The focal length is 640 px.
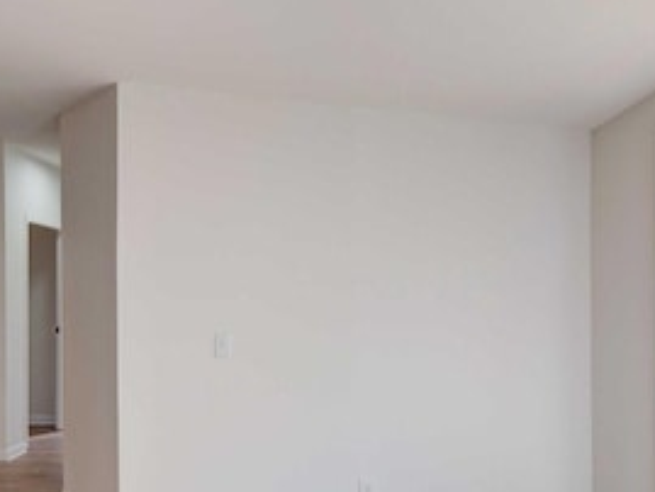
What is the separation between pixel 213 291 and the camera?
331 centimetres

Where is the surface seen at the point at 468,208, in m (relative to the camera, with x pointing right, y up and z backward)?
(0.73, 0.18, -3.41)

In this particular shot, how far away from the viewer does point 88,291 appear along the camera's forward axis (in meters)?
3.60

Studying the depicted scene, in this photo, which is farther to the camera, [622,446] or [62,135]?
[62,135]

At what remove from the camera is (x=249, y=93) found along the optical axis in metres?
3.36

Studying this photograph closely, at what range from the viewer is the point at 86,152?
3698 millimetres

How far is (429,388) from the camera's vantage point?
3.33m

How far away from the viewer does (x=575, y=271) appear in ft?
11.1

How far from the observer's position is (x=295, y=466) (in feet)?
10.7

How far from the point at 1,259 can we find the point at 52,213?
91 cm

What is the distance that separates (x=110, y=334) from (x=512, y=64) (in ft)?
7.63

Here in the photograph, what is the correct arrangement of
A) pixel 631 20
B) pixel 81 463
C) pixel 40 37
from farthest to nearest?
pixel 81 463
pixel 40 37
pixel 631 20

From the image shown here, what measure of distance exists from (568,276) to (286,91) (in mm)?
1731

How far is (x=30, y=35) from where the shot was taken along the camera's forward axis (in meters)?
2.87

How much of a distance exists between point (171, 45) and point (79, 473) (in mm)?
2511

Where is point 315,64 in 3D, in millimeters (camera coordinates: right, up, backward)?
(-60, 781, -2917)

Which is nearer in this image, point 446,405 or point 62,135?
point 446,405

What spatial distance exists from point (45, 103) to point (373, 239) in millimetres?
2160

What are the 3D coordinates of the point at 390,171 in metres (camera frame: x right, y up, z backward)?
(0.32, 0.37, -3.41)

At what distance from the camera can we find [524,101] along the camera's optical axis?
313 centimetres

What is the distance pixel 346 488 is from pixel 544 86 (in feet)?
7.09

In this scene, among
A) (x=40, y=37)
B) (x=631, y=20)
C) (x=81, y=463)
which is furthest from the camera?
(x=81, y=463)
